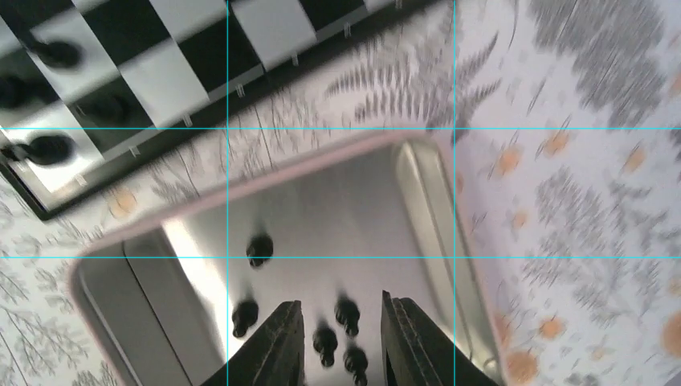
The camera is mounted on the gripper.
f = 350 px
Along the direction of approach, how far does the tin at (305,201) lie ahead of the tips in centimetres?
11.4 centimeters
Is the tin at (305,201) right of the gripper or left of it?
left
